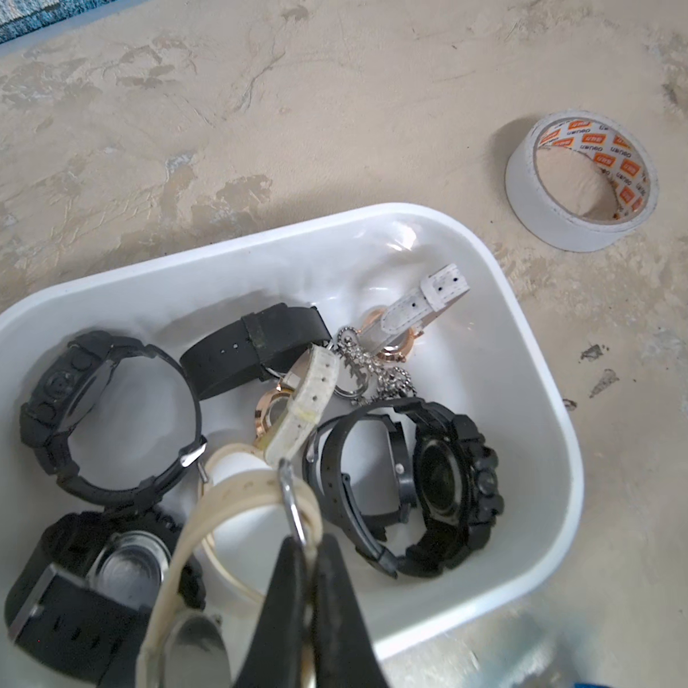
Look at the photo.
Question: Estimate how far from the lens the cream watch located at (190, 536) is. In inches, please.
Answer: About 3.9 inches.

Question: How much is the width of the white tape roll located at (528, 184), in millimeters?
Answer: About 93 millimeters.

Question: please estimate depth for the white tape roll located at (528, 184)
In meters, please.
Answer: About 0.247 meters.

